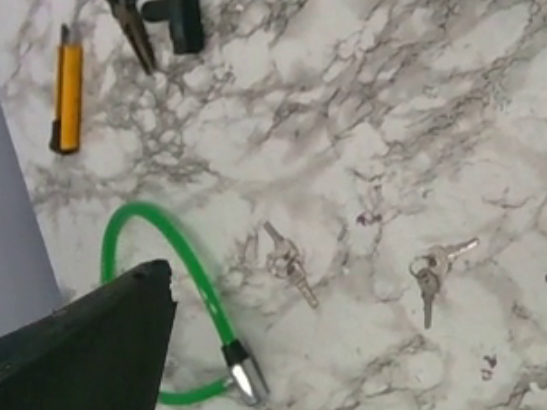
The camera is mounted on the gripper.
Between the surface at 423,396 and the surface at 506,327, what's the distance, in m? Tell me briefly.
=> The straight-line distance between the surface at 423,396 and the surface at 506,327 is 0.099 m.
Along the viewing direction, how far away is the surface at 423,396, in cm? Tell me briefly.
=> The z-distance from the camera to the surface at 423,396 is 51.2 cm.
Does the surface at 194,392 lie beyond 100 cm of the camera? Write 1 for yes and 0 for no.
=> 0
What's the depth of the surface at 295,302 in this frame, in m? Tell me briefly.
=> The surface at 295,302 sits 0.595 m from the camera.
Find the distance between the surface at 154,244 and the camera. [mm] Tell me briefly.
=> From the viewpoint of this photo, the surface at 154,244 is 733 mm away.
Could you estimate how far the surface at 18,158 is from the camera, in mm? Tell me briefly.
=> The depth of the surface at 18,158 is 915 mm.
